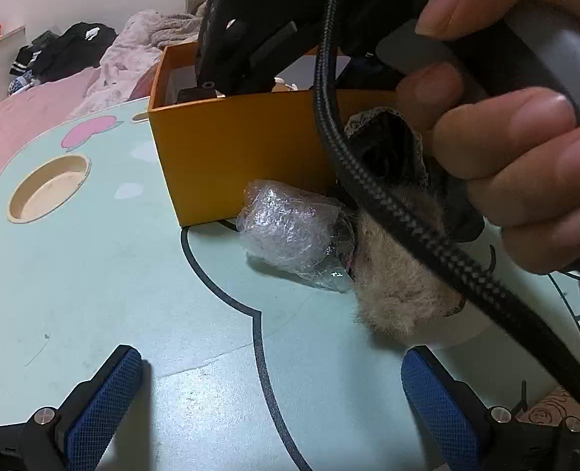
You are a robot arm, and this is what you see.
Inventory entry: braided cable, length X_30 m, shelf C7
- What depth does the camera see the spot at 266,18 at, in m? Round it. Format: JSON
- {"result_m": 0.09}
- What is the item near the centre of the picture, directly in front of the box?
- It is a small whitish item in crinkled, clear plastic wrapping.
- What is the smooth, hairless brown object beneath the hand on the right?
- It isn't smooth; it's fuzzy.
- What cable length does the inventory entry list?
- X_30 m
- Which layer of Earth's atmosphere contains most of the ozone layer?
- The stratosphere
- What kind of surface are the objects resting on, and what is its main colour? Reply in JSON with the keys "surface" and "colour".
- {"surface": "table", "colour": "pale mint green"}
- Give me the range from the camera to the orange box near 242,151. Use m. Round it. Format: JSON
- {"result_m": 0.13}
